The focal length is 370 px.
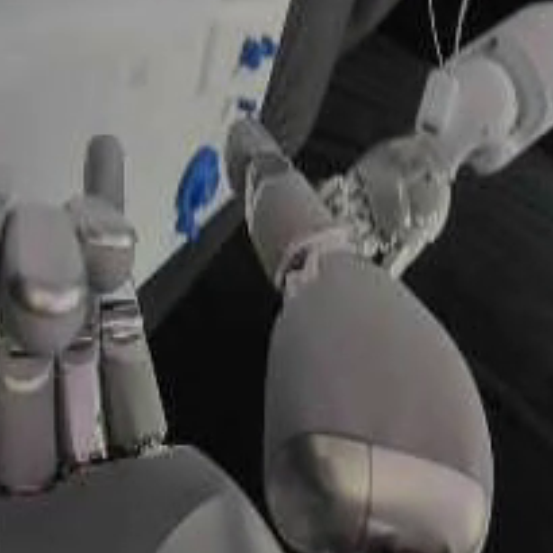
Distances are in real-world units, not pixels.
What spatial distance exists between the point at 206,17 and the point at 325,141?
1350 mm

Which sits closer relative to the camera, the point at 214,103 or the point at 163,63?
the point at 163,63

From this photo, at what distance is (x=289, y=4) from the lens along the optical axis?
362mm

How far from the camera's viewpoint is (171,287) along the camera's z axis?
446 mm

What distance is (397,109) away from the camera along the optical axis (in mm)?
1945

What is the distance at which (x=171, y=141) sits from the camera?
262 mm

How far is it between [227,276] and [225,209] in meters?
0.54

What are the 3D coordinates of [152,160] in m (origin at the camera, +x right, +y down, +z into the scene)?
(-0.090, -0.069, 0.250)

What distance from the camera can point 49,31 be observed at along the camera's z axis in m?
0.12

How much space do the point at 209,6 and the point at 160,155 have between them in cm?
9.6

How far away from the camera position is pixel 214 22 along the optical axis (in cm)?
23.6

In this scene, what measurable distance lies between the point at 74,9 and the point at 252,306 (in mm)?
895

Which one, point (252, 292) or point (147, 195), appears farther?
point (252, 292)

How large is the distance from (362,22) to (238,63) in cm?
120.9

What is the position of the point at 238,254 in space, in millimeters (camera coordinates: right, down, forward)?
(-112, -52, 1082)

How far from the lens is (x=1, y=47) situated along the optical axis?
9.9cm

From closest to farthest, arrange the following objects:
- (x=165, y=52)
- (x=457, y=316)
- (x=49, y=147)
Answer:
(x=49, y=147) < (x=165, y=52) < (x=457, y=316)

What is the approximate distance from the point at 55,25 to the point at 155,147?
0.419 ft

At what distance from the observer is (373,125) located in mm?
1733

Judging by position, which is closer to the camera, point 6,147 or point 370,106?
point 6,147

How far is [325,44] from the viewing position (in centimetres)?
61.2

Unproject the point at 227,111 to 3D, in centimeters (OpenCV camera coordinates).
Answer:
(-4.3, -12.8, 33.6)

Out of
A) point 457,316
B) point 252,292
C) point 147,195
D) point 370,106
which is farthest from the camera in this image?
point 370,106
